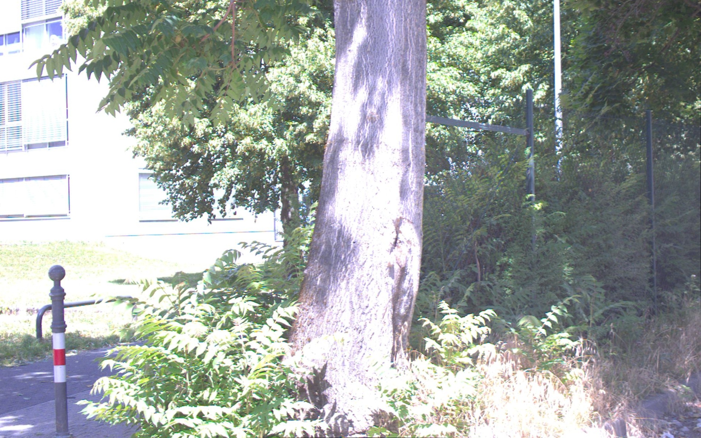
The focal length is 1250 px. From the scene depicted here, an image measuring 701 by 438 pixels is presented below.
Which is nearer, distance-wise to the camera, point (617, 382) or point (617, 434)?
point (617, 434)

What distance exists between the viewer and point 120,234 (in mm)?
37437

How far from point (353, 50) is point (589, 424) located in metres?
2.42

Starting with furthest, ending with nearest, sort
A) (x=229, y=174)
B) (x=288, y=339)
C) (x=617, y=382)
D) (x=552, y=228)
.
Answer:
1. (x=229, y=174)
2. (x=552, y=228)
3. (x=617, y=382)
4. (x=288, y=339)

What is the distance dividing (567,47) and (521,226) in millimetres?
9671

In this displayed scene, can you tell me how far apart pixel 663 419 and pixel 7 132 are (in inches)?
1405

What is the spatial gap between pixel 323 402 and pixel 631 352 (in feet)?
12.6

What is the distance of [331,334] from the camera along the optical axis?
6060mm

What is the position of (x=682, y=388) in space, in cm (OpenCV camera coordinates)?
(223, 115, 832)

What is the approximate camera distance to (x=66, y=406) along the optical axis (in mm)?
8970

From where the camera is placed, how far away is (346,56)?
6.16 m

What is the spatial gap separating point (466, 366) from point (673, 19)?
10.2m

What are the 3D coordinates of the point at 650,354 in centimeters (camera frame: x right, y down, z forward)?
(229, 106, 950)

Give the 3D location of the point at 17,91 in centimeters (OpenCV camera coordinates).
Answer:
(-1069, -395, 4042)

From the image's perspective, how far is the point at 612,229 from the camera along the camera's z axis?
9.37m

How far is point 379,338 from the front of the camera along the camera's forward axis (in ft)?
19.7

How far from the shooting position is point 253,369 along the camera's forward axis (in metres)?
6.31

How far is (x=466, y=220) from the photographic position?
27.9 ft

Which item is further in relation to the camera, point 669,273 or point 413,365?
point 669,273

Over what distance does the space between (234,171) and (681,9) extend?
866 cm

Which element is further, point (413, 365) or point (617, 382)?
point (617, 382)

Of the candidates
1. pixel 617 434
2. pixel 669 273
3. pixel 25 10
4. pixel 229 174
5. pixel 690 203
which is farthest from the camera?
pixel 25 10

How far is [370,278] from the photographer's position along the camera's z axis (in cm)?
601
